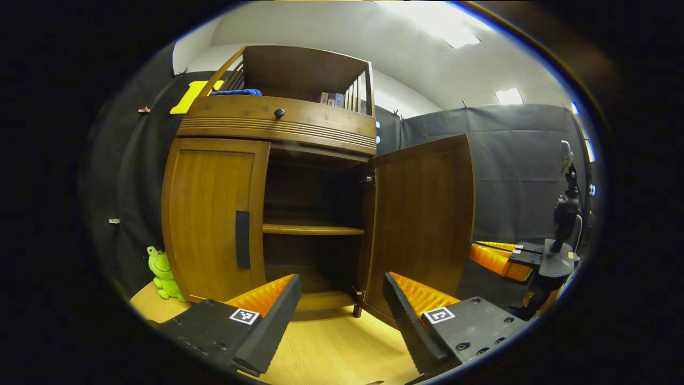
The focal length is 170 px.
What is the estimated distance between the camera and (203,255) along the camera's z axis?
29.7 centimetres

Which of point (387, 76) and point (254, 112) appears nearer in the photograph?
point (254, 112)

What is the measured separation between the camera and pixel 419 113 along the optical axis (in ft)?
5.858

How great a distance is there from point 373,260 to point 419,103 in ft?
7.682

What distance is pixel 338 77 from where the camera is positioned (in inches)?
27.04

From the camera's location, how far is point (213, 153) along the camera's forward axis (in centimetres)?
31.5

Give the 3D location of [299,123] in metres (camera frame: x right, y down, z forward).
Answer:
(-0.101, -0.208, 0.393)

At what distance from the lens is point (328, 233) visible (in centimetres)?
41.1

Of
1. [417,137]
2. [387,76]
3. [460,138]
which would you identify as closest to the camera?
[460,138]

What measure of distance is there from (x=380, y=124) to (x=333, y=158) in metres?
1.020

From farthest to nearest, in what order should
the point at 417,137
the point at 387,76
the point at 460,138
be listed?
the point at 387,76
the point at 417,137
the point at 460,138

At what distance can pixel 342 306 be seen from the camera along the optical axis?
0.443 m

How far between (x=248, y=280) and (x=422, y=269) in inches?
16.08

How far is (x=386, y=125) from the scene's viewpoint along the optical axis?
49.99 inches

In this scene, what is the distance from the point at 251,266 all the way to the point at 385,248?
0.333 m

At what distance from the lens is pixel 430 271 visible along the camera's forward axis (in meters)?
0.263

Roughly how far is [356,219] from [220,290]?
474 millimetres

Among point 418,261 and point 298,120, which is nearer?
point 418,261

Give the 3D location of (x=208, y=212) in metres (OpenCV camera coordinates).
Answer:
(-0.304, 0.043, 0.311)

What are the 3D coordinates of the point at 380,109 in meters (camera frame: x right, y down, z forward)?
(0.354, -0.831, 1.262)

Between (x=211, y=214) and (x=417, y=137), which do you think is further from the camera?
(x=417, y=137)

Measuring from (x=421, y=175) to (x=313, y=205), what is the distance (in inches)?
21.08

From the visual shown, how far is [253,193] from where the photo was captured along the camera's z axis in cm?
35.4
